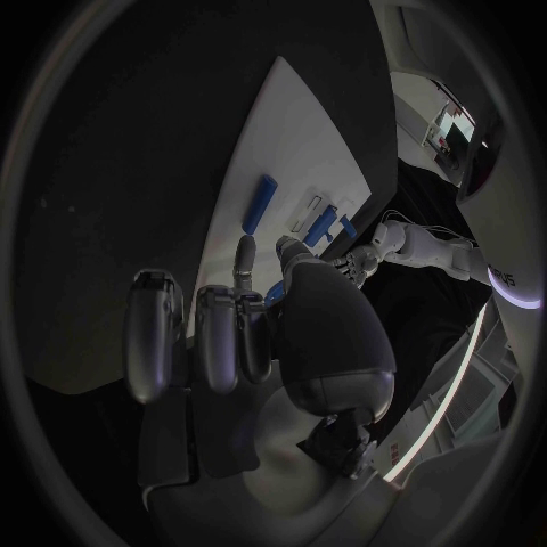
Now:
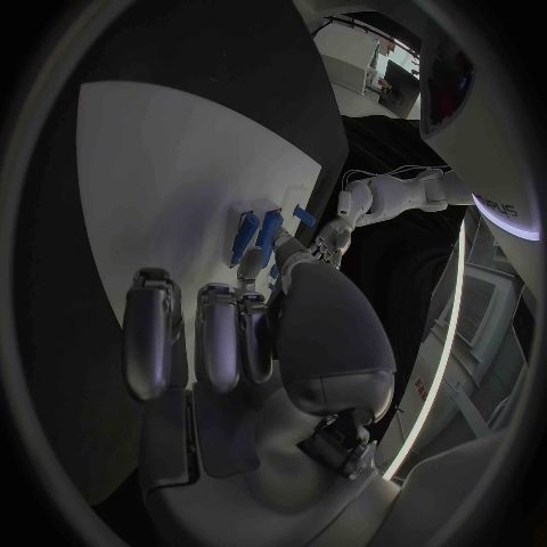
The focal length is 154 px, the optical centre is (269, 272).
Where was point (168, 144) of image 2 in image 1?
[299, 123]
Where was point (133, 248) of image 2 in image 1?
[252, 171]
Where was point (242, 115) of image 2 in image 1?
[337, 130]
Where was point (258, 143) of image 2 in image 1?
[339, 152]
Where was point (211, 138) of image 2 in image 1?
[318, 135]
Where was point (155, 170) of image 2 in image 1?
[287, 133]
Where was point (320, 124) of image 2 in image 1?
[380, 159]
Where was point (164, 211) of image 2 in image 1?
[278, 161]
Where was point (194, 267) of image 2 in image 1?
[271, 214]
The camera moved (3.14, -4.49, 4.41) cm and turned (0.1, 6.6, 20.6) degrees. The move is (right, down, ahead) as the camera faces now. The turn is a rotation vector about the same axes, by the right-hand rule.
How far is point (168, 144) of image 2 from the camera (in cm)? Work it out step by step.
Match in image 1: (299, 123)
Lens distortion: too large to triangulate
Estimated depth ≈ 6.1 cm
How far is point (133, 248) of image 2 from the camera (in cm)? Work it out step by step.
Match in image 1: (252, 171)
Lens distortion: too large to triangulate
Estimated depth ≈ 7.1 cm
